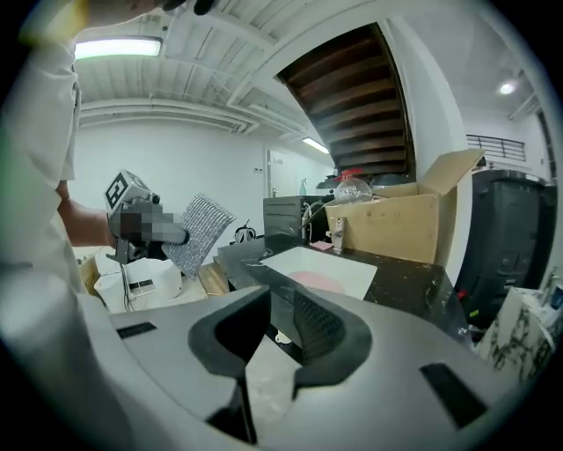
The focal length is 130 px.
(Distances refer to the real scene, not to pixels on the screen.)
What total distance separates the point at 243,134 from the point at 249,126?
25.8 centimetres

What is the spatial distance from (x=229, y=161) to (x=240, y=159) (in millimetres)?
246

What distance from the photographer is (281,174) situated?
3.123 metres

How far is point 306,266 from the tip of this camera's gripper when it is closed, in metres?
0.454

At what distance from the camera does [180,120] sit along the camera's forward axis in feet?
4.834

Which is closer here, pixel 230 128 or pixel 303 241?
pixel 303 241

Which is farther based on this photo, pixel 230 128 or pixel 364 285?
pixel 230 128

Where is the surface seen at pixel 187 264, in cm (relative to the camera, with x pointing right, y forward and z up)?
(-15.1, 18.0, -6.8)

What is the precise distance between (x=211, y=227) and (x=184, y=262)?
0.075 meters

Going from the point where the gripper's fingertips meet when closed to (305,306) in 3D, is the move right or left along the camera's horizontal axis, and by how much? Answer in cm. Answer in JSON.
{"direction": "right", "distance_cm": 2.4}

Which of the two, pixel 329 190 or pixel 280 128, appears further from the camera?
pixel 280 128

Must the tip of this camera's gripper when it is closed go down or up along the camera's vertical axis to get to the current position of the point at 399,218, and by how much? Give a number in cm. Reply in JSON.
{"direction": "up", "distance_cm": 6.6}

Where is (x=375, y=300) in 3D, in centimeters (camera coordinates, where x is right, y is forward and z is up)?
(24.5, 27.8, -20.8)

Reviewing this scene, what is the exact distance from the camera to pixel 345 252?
24.72 inches

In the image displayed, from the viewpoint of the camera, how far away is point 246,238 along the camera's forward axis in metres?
2.342

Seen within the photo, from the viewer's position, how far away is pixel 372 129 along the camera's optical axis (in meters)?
1.444

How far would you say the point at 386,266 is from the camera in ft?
1.439

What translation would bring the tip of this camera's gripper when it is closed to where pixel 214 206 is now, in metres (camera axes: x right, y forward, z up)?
(-0.103, 0.092, 0.078)

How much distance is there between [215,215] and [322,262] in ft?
1.604

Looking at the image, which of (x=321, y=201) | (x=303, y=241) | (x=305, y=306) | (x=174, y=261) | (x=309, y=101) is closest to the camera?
(x=305, y=306)

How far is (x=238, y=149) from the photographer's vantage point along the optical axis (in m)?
2.367

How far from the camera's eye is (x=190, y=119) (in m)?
1.538

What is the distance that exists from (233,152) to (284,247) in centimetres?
234.1

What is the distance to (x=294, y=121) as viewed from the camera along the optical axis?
2.229 meters

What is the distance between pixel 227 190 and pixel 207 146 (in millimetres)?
874

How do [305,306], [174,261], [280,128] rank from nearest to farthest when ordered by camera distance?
[305,306] < [174,261] < [280,128]

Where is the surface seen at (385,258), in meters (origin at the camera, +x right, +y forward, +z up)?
(0.468, 0.502, -0.166)
